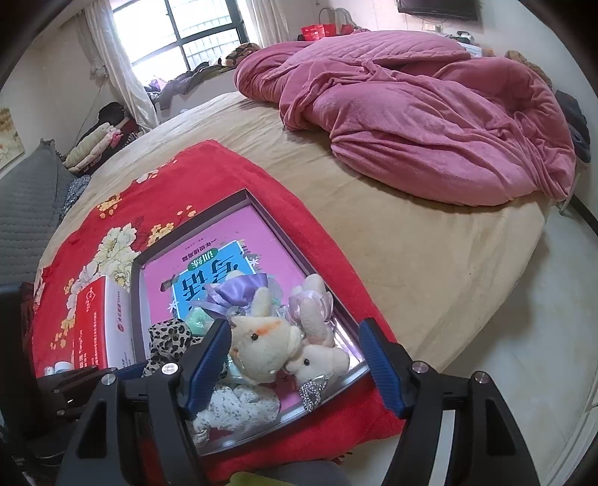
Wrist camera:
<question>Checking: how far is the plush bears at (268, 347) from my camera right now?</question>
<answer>approximately 0.154 m</answer>
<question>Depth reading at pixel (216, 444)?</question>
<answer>approximately 0.141 m</answer>
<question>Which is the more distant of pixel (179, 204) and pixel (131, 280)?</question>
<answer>pixel (179, 204)</answer>
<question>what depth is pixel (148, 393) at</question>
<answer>approximately 0.057 m</answer>
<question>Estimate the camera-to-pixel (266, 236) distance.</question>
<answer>approximately 0.305 m</answer>
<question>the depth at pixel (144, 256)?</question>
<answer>approximately 0.313 m</answer>
